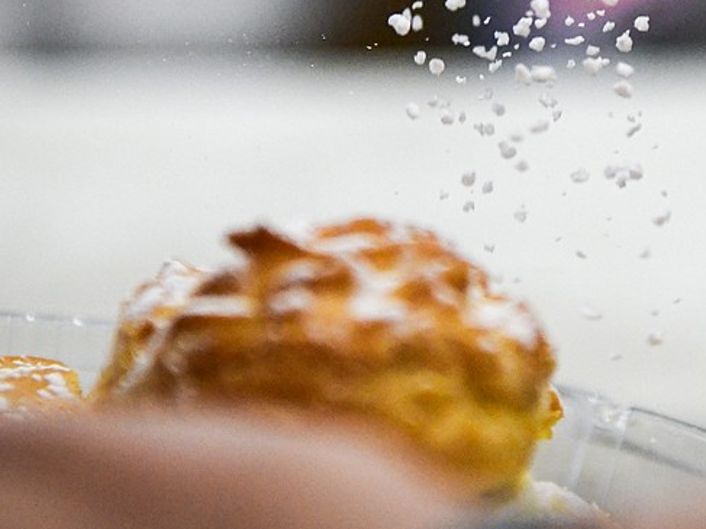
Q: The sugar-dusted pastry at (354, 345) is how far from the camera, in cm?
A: 38.4 cm.
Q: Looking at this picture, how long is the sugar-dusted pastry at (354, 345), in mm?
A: 75 mm.
